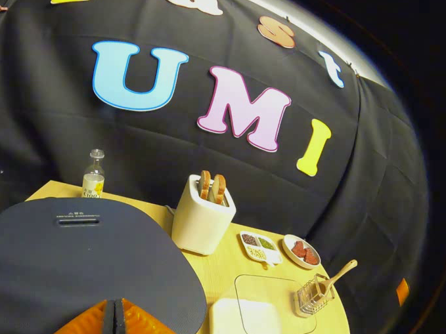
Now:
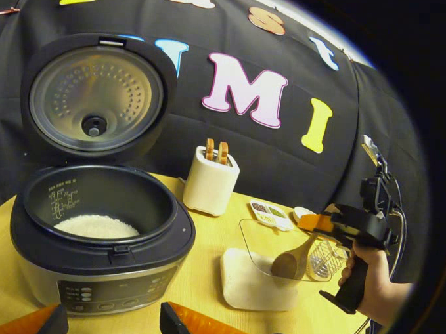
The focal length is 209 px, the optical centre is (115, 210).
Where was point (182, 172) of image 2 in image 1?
[171, 199]
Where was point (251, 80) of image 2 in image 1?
[252, 99]
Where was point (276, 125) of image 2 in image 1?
[273, 148]
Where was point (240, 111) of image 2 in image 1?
[237, 133]
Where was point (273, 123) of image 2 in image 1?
[270, 146]
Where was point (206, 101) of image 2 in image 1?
[202, 121]
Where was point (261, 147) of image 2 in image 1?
[254, 172]
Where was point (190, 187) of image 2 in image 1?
[180, 224]
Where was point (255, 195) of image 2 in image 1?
[244, 222]
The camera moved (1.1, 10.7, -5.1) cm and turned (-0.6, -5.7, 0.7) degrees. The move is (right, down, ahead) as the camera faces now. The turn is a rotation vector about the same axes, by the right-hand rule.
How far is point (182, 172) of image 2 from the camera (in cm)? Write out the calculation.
Match in image 1: (171, 199)
Lens distortion: too large to triangulate
Depth ≈ 78.8 cm
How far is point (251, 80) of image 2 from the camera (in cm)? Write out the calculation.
Match in image 1: (252, 99)
Lens distortion: too large to triangulate
Depth ≈ 51.8 cm
